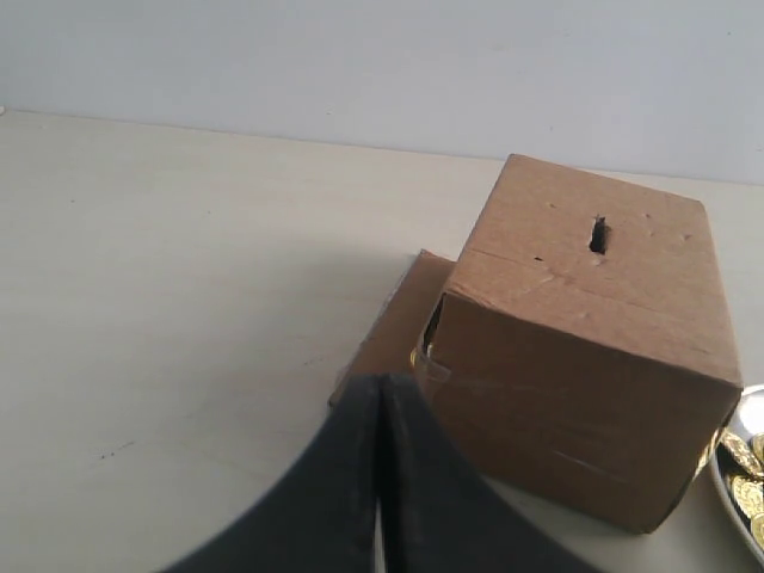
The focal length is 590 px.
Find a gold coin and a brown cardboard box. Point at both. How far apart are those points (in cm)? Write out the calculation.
Gold coin: pixel (746, 490), depth ≈ 32.4 cm
Brown cardboard box: pixel (579, 373), depth ≈ 27.3 cm
Gap in the image plane ≈ 13.1 cm
Depth gap = 32.4 - 27.3 = 5.1 cm
Straight-line distance = sqrt(gap in the image plane^2 + depth gap^2) = sqrt(13.1^2 + 5.1^2) = 14.1 cm
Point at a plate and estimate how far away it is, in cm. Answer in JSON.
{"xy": [746, 423], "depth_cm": 37.1}
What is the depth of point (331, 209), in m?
0.56
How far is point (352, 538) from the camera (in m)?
0.06
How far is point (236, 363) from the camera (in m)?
0.38
